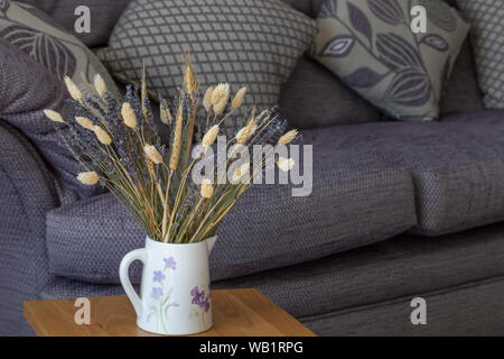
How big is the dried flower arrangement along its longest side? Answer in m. Roughly 0.4 meters at its longest.
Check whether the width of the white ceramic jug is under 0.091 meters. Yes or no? No.
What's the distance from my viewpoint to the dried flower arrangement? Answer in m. The depth is 1.7 meters.
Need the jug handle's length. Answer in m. My estimate is 0.1 meters.
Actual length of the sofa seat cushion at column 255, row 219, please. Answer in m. Approximately 0.7 meters.
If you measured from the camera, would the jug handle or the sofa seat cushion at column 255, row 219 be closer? The jug handle is the nearer one.
